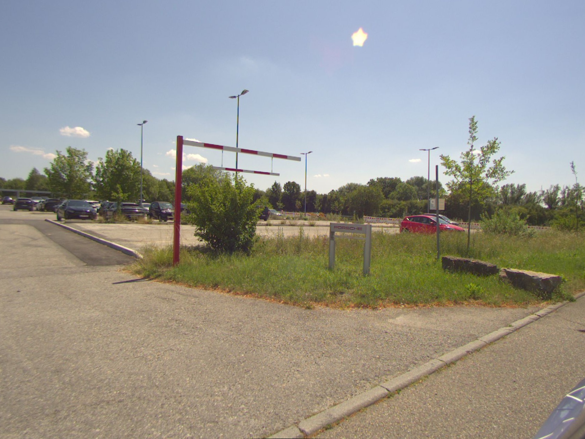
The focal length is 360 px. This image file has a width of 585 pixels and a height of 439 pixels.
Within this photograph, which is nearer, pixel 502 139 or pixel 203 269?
pixel 203 269

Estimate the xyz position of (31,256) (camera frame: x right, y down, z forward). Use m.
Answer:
(-6.26, 0.85, 8.61)

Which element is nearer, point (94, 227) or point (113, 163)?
point (94, 227)

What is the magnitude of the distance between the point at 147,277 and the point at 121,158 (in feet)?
169

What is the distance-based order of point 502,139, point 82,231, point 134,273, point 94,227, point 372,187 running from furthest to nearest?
1. point 372,187
2. point 94,227
3. point 82,231
4. point 502,139
5. point 134,273

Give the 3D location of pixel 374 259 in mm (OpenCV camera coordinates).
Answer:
(2151, 1007, 9553)

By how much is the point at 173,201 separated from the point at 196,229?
202 cm

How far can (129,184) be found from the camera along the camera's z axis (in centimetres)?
5377

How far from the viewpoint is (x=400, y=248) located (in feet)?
38.1

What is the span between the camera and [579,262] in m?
10.8

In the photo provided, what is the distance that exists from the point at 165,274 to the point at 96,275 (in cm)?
136

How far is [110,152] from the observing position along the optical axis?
53075 mm

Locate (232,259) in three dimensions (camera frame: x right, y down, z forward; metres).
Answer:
(-1.36, 0.87, 8.22)

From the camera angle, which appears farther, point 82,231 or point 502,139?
point 82,231

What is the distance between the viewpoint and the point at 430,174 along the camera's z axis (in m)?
48.0

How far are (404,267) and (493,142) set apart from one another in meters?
6.78

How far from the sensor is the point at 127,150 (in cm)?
5396

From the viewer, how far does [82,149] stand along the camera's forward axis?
5087cm

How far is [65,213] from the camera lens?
23.0m

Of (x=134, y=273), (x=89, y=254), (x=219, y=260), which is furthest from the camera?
(x=89, y=254)

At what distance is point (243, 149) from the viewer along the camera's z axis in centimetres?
888

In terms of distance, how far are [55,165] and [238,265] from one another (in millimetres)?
50360

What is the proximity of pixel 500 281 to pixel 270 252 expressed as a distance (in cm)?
516
